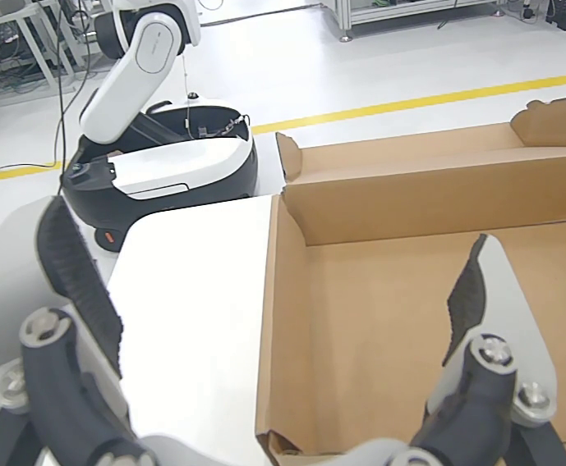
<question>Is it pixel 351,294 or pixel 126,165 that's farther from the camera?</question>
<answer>pixel 126,165</answer>
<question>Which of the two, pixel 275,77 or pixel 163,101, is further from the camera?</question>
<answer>pixel 275,77</answer>
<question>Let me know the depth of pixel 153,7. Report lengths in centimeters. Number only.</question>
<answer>112.9</answer>
